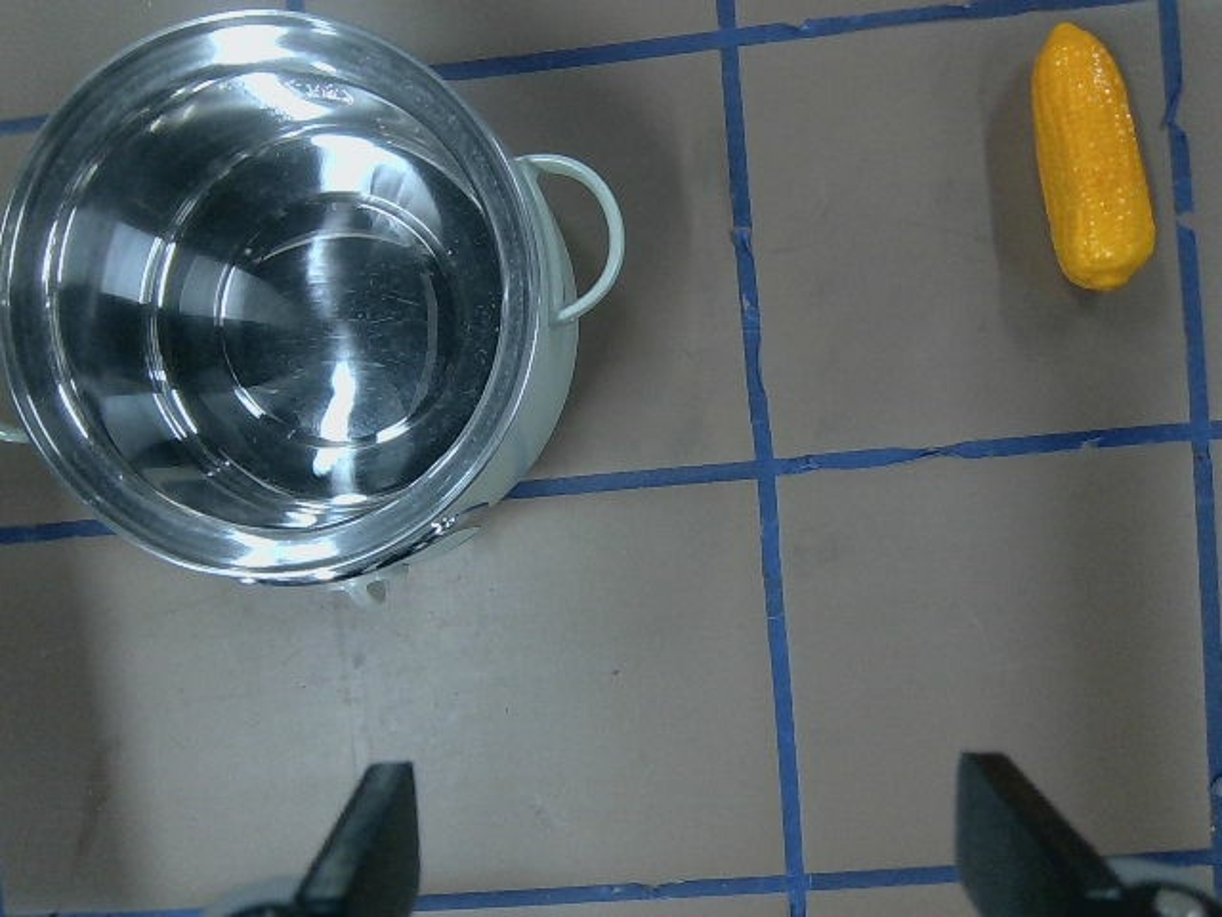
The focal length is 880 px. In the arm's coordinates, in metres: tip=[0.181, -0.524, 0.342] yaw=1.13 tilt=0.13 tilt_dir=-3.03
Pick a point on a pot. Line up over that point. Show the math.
Pot: at (291, 306)
Spot straight below the gripper: (681, 570)
Error right in the picture ~ -0.205 m
Error up in the picture ~ 0.149 m
Picture right, in the arm's axes = (cos(yaw), sin(yaw)) = (cos(1.13), sin(1.13)) = (0.427, 0.904)
Picture up, in the arm's axes = (-sin(yaw), cos(yaw)) = (-0.904, 0.427)
Move = error right * picture right + error up * picture up = -0.205 * (0.427, 0.904) + 0.149 * (-0.904, 0.427) = (-0.222, -0.122) m
Target = tip + move = (0.181, -0.524) + (-0.222, -0.122) = (-0.041, -0.646) m
Distance to move = sqrt((-0.222)**2 + (-0.122)**2) = 0.253 m
Lined up to begin with (within 0.02 m)? 0.253 >= 0.02, so no
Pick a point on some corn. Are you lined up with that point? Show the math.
Corn: at (1093, 176)
Spot straight below the gripper: (681, 570)
Error right in the picture ~ 0.210 m
Error up in the picture ~ 0.200 m
Picture right, in the arm's axes = (cos(yaw), sin(yaw)) = (cos(1.13), sin(1.13)) = (0.427, 0.904)
Picture up, in the arm's axes = (-sin(yaw), cos(yaw)) = (-0.904, 0.427)
Move = error right * picture right + error up * picture up = 0.210 * (0.427, 0.904) + 0.200 * (-0.904, 0.427) = (-0.091, 0.275) m
Target = tip + move = (0.181, -0.524) + (-0.091, 0.275) = (0.090, -0.249) m
Distance to move = sqrt((-0.091)**2 + 0.275**2) = 0.290 m
Lined up (within 0.02 m)? 0.290 >= 0.02, so no
